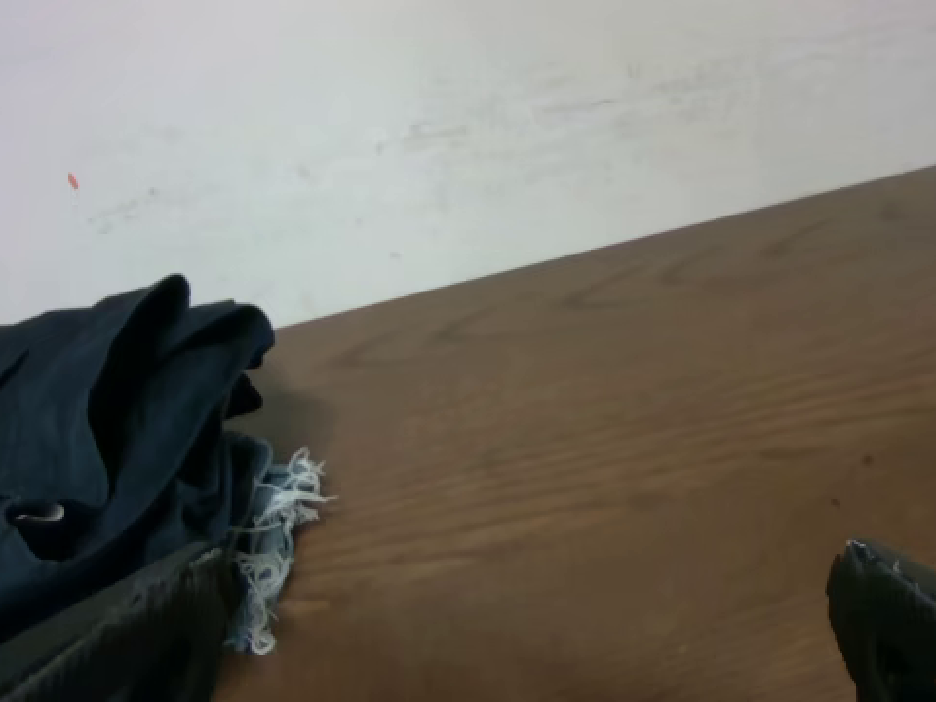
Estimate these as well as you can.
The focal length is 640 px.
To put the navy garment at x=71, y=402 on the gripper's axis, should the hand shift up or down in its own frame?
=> down
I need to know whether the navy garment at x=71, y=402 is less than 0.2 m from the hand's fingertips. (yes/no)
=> no
